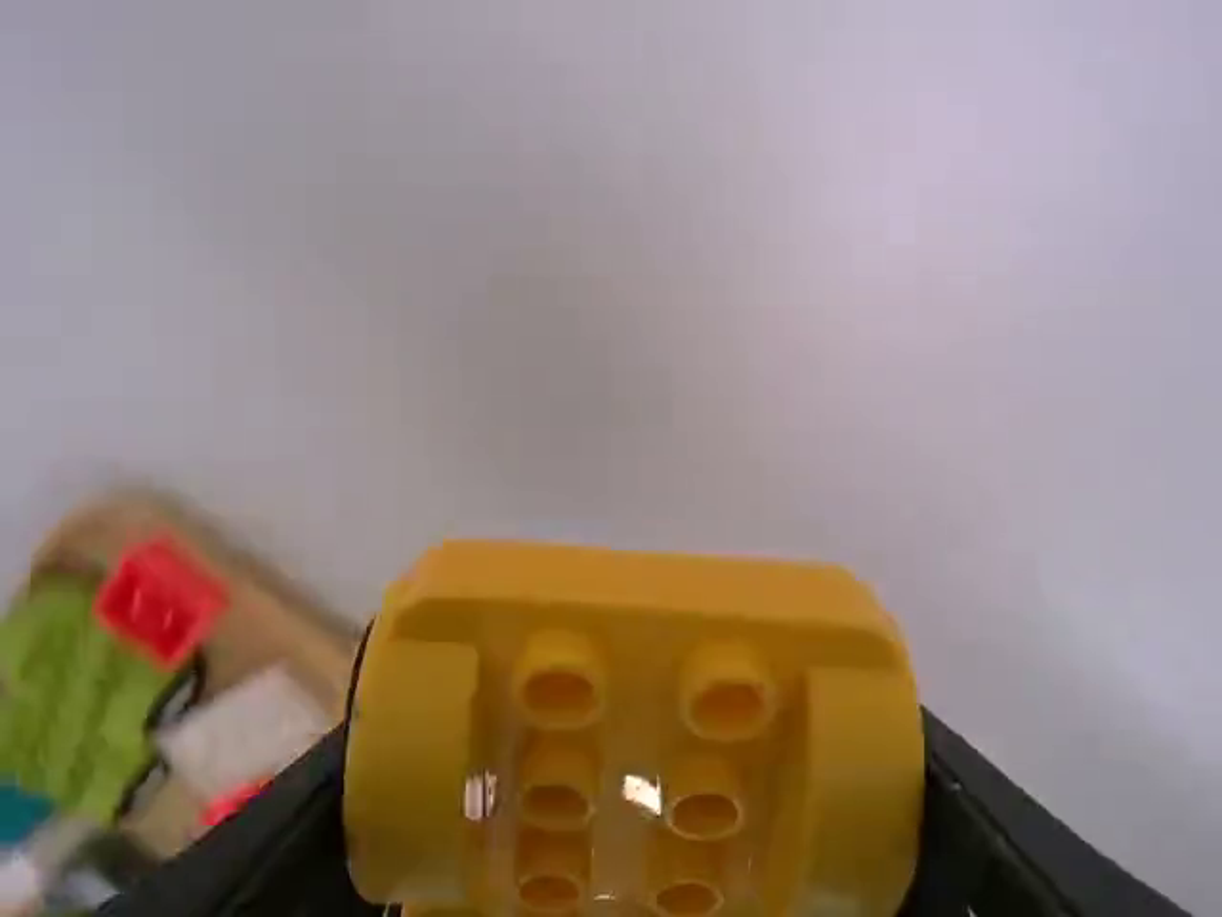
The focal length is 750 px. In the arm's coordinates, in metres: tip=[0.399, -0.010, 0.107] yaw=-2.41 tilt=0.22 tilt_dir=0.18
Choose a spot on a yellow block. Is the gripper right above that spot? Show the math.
Yellow block: at (631, 767)
Spot straight below the gripper: (631, 736)
Error right in the image ≈ 0.003 m
Error up in the image ≈ 0.011 m (measured parallel to the ground, though from here the point appears below the landing spot)
Image right, in the arm's axes = (cos(yaw), sin(yaw)) = (cos(-2.41), sin(-2.41)) = (-0.744, -0.668)
Image up, in the arm's axes = (-sin(yaw), cos(yaw)) = (0.668, -0.744)
Move = error right * image right + error up * image up = 0.003 * (-0.744, -0.668) + 0.011 * (0.668, -0.744) = (0.005, -0.010) m
New position = tip + move = (0.399, -0.010) + (0.005, -0.010) = (0.404, -0.020) m
Distance to move = sqrt(0.005^2 + (-0.010)^2) = 0.011 m
Lined up (within 0.02 m)? 0.011 < 0.02, so yes
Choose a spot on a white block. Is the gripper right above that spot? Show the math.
White block: at (251, 734)
Spot straight below the gripper: (631, 736)
Error right in the image ≈ -0.162 m
Error up in the image ≈ -0.118 m
Image right, in the arm's axes = (cos(yaw), sin(yaw)) = (cos(-2.41), sin(-2.41)) = (-0.744, -0.668)
Image up, in the arm's axes = (-sin(yaw), cos(yaw)) = (0.668, -0.744)
Move = error right * image right + error up * image up = -0.162 * (-0.744, -0.668) + (-0.118) * (0.668, -0.744) = (0.042, 0.196) m
New position = tip + move = (0.399, -0.010) + (0.042, 0.196) = (0.441, 0.186) m
Distance to move = sqrt(0.042^2 + 0.196^2) = 0.200 m
Lined up (within 0.02 m)? 0.200 >= 0.02, so no
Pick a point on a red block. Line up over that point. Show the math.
Red block: at (163, 598)
Spot straight below the gripper: (631, 736)
Error right in the image ≈ -0.175 m
Error up in the image ≈ -0.057 m (measured parallel to the ground, though from here the point appears above the landing spot)
Image right, in the arm's axes = (cos(yaw), sin(yaw)) = (cos(-2.41), sin(-2.41)) = (-0.744, -0.668)
Image up, in the arm's axes = (-sin(yaw), cos(yaw)) = (0.668, -0.744)
Move = error right * image right + error up * image up = -0.175 * (-0.744, -0.668) + (-0.057) * (0.668, -0.744) = (0.092, 0.159) m
New position = tip + move = (0.399, -0.010) + (0.092, 0.159) = (0.491, 0.149) m
Distance to move = sqrt(0.092^2 + 0.159^2) = 0.184 m
Lined up before moving (within 0.02 m)? 0.184 >= 0.02, so no
